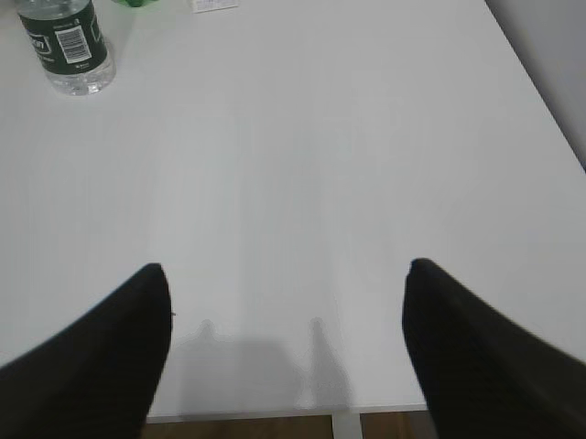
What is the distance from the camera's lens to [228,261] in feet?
1.049

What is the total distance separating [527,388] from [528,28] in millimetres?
505

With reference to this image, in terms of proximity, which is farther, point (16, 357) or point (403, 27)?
point (403, 27)

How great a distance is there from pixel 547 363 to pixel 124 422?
79 mm

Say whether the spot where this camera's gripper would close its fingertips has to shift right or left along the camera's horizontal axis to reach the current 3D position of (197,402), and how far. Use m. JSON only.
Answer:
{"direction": "left", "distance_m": 0.056}

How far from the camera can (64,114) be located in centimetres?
39.7

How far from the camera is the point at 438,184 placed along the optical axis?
362 millimetres

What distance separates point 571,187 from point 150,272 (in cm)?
36.3

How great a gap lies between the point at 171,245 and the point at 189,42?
23.7 cm

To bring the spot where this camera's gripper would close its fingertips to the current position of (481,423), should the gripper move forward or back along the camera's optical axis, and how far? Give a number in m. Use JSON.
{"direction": "back", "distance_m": 0.041}

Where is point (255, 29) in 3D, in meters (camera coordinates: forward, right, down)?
(0.473, -0.042, -0.182)

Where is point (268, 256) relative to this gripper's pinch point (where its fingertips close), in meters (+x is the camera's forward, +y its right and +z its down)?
(0.201, -0.018, 0.013)

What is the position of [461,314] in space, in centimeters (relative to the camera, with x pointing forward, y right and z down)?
(9.0, 3.3, 2.2)

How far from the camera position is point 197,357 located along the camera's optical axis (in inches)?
11.09

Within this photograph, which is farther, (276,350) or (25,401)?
(276,350)

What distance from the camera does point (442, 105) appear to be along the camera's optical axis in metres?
0.413

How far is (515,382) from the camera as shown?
0.068 metres

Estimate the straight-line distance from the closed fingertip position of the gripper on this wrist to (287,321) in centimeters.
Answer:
18.2

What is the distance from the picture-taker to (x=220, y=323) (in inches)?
11.57

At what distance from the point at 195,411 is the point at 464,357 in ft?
0.722

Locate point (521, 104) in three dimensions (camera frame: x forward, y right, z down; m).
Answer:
(0.416, 0.208, -0.090)

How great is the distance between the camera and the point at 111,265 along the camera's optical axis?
316mm

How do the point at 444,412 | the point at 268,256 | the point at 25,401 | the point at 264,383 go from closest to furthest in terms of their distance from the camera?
1. the point at 25,401
2. the point at 444,412
3. the point at 264,383
4. the point at 268,256

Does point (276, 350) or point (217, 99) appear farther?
point (217, 99)

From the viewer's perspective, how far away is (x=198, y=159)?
0.372 m

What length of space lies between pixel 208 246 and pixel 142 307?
230mm

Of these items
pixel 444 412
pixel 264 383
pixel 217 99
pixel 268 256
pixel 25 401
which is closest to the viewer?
pixel 25 401
